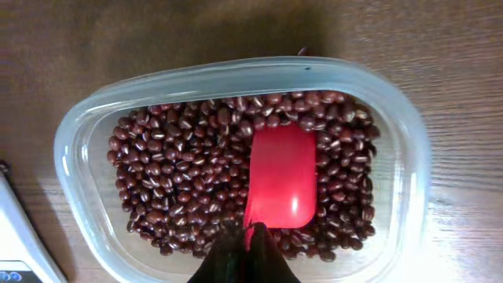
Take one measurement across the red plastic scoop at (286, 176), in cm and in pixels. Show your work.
Actual size ≈ 3.0 cm
Opposite edges: (250, 176), (315, 176)
Size in the image = 315 - 250 = 65 px
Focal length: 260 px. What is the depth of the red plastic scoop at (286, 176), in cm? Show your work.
Distance from the camera = focal length * actual size / size in the image = 260 * 3.0 / 65 = 12.0 cm
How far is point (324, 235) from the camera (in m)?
0.129
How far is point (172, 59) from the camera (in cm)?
16.8
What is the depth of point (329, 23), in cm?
14.6
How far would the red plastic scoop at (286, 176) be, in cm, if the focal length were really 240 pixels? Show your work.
Distance from the camera = focal length * actual size / size in the image = 240 * 3.0 / 65 = 11.1 cm
